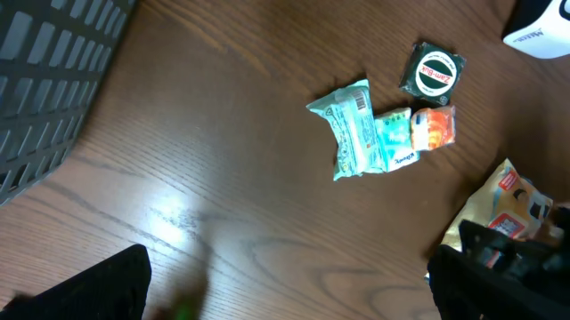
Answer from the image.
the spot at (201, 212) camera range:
374 millimetres
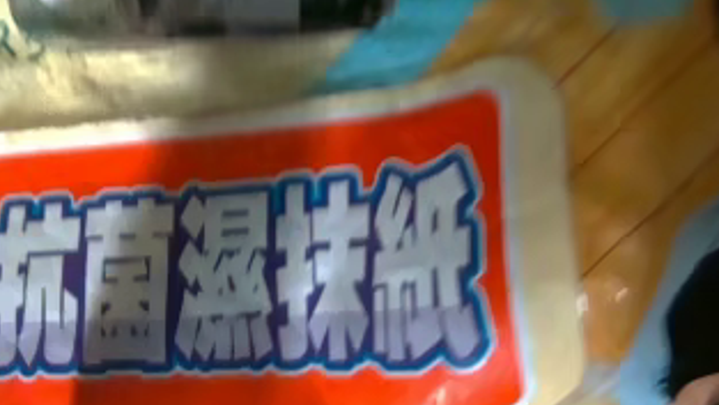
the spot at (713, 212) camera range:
87 millimetres
